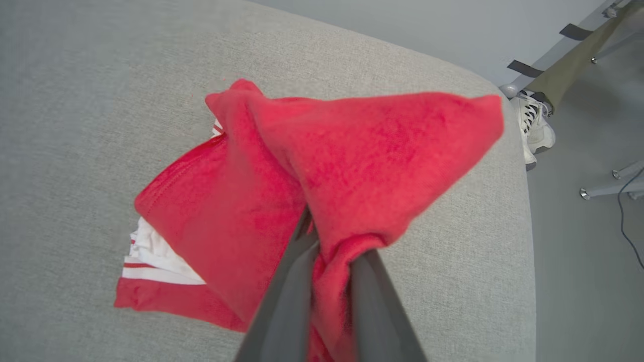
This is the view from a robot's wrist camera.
1. depth from camera for the point at x=417, y=29
Use a full sentence.
The z-distance from the camera to the point at x=417, y=29 is 47.2 cm.
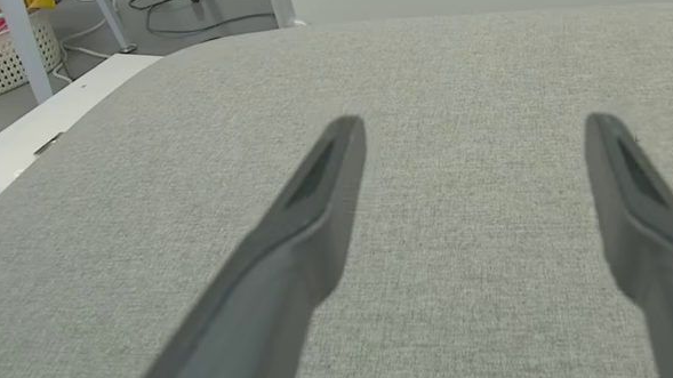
2. depth from camera for the point at x=672, y=361
Use a full sentence.
The z-distance from the camera to the point at x=672, y=361 is 6.7 cm.
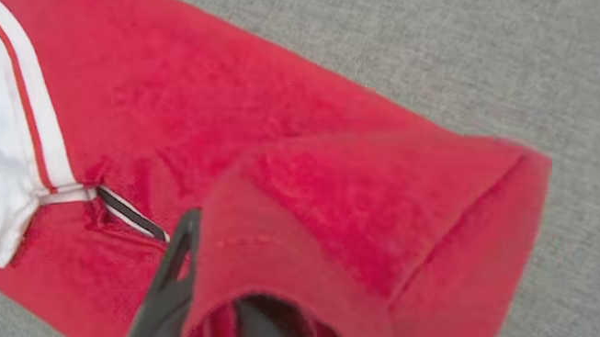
3. depth from camera for the point at x=91, y=279
Use a full sentence.
The z-distance from the camera to the point at x=91, y=279 is 18.3 cm.
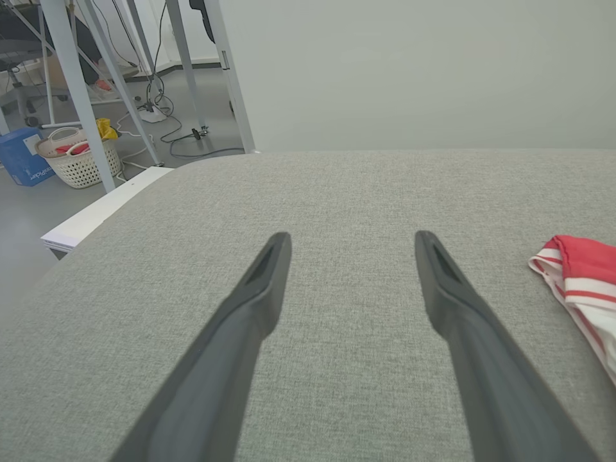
4. depth from camera for the basket @ x=74, y=163
Use a full sentence.
The z-distance from the camera to the basket @ x=74, y=163 is 122.4 cm.
